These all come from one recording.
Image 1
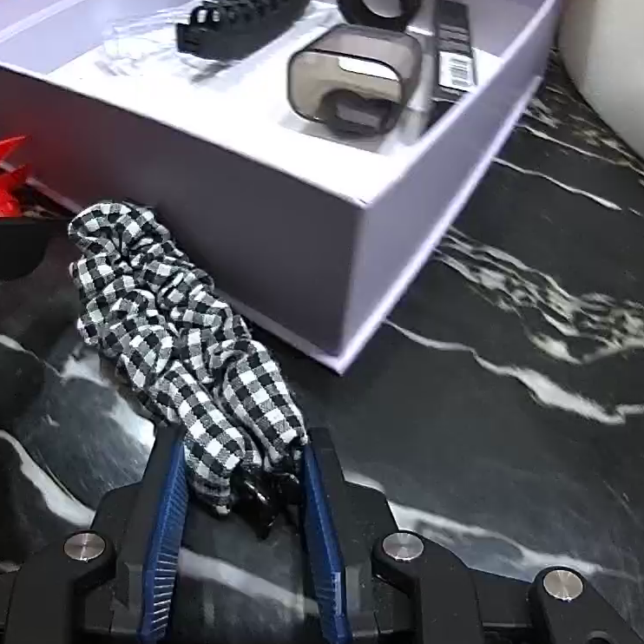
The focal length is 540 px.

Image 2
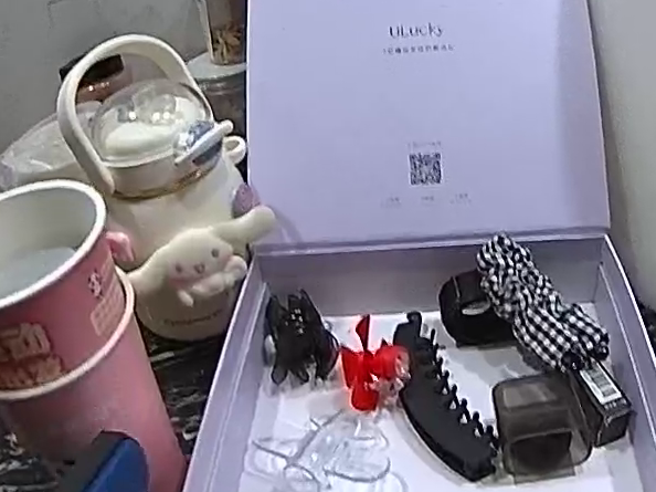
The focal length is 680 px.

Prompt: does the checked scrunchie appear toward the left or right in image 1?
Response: left

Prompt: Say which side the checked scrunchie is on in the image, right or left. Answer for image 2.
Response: right

